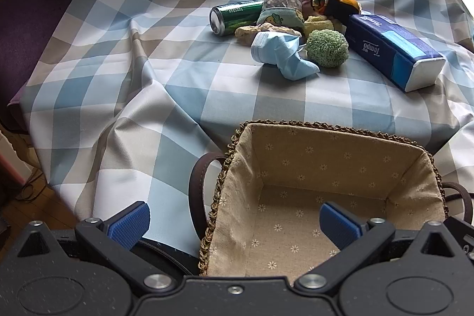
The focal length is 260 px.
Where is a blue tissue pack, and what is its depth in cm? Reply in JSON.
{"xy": [396, 52], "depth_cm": 32.5}
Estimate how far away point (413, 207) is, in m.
0.251
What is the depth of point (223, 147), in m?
0.337
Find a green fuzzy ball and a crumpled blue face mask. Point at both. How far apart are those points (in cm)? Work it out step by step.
Green fuzzy ball: pixel (327, 47), depth ≈ 34.6 cm
Crumpled blue face mask: pixel (283, 56), depth ≈ 32.6 cm
Offset across the image ≈ 7.4 cm
Depth offset = 34.6 - 32.6 = 2.0 cm
Straight-line distance = √(offset across the image² + depth offset²) = √(7.4² + 2.0²) = 7.7 cm
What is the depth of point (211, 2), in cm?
60.2
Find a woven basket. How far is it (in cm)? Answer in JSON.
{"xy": [336, 130], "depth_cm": 28.1}
